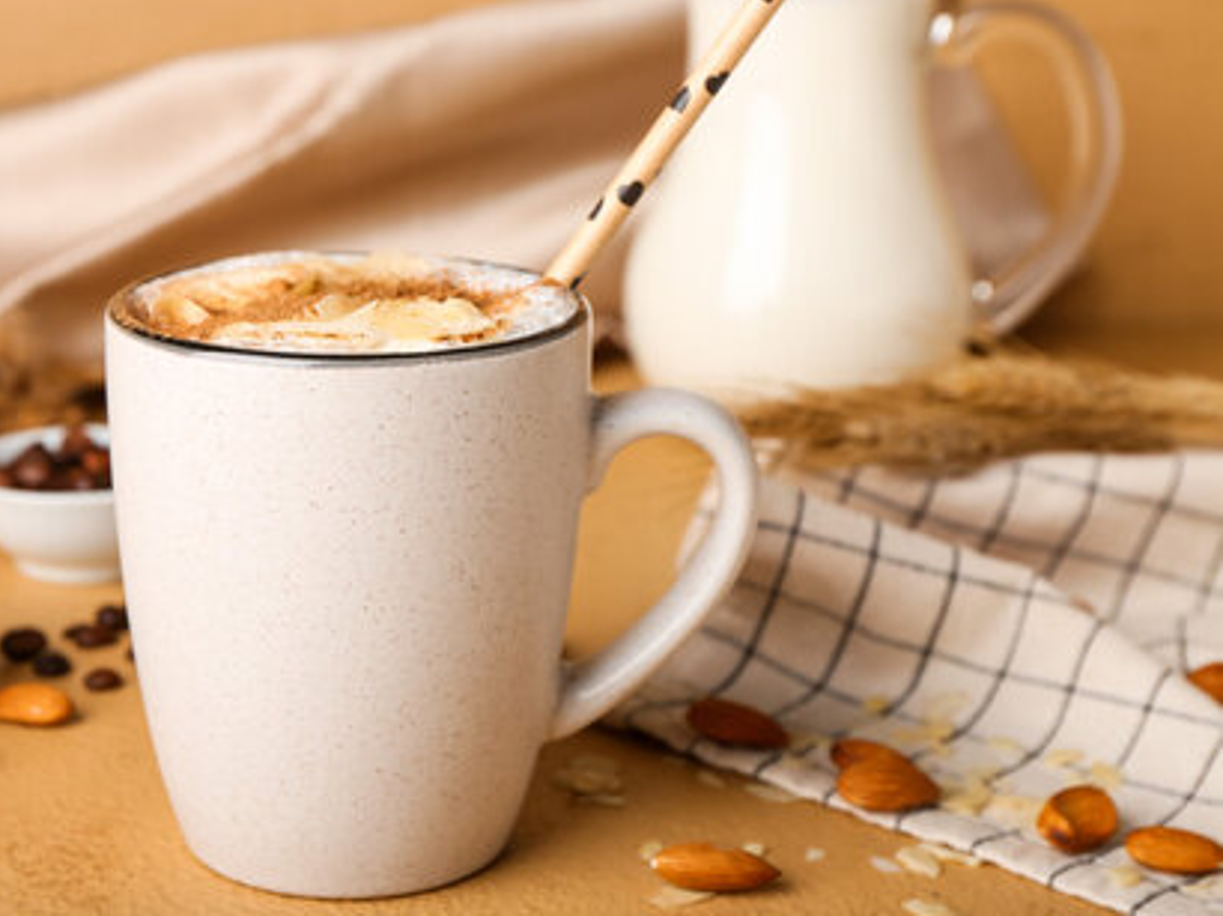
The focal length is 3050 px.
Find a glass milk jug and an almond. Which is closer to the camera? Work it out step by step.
Glass milk jug: at (839, 162), depth ≈ 86.0 cm
Almond: at (714, 866), depth ≈ 62.7 cm
Compare the depths: 62.7 < 86.0
Closer to the camera: almond
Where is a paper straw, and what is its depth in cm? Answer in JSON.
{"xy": [690, 102], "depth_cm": 62.0}
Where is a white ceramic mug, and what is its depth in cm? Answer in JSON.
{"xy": [374, 589], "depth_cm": 59.9}
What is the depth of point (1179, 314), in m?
1.091
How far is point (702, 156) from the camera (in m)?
0.883
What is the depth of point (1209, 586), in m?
0.764
